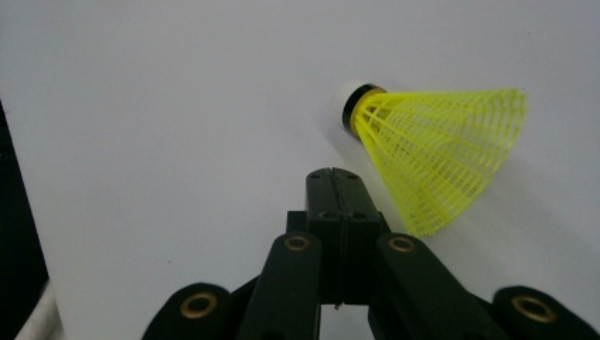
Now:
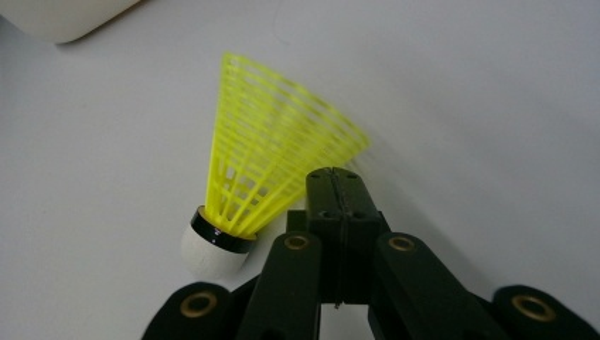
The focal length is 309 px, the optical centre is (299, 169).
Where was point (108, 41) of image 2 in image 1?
out of view
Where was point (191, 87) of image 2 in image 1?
out of view
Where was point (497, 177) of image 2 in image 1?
out of view
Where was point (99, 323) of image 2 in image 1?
[255, 73]
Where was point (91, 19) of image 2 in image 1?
out of view
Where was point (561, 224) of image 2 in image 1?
[548, 0]
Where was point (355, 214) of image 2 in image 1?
on the gripper
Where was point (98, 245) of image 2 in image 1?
[238, 37]
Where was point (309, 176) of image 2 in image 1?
on the gripper
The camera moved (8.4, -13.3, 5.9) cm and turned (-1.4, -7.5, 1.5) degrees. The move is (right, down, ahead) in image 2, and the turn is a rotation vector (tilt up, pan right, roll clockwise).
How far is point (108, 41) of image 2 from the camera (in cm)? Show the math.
Match in image 1: out of view, so can't triangulate
Depth by eye ≈ 23.0 cm
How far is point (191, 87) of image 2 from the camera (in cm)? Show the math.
Match in image 1: out of view, so can't triangulate
Depth by eye ≈ 18.6 cm
